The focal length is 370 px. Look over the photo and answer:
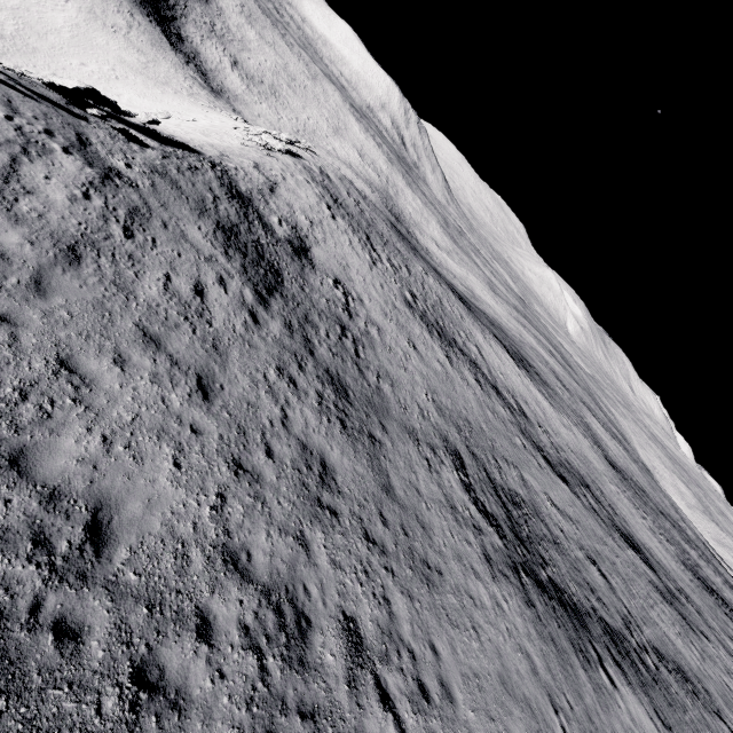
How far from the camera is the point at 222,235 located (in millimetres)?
15031

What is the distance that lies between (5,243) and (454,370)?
74.5 feet

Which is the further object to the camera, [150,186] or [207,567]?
[150,186]

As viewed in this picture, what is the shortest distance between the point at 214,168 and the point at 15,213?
11613 mm

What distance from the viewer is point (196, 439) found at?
27.6 feet

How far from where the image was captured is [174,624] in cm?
597

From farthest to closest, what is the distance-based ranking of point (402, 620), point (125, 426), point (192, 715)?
point (402, 620), point (125, 426), point (192, 715)

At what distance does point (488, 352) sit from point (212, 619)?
35036mm

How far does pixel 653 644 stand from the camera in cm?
1823

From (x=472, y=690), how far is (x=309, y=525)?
225 inches

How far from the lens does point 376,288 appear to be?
24.8m

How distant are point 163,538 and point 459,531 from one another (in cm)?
1020

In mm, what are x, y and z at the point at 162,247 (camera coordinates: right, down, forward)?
(-6633, -3846, 11891)

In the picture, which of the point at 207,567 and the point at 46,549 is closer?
the point at 46,549

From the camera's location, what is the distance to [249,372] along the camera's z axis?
11.2 metres

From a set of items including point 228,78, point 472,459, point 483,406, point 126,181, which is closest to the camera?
point 126,181

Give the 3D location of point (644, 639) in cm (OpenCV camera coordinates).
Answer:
(1352, 1330, 1784)

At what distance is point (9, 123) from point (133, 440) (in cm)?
1093

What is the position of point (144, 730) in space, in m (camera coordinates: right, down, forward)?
(-3.00, 4.92, 4.96)

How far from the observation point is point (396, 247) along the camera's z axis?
1465 inches

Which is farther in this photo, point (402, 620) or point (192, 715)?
point (402, 620)

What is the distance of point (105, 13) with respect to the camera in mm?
54438

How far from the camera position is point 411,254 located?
40.8m
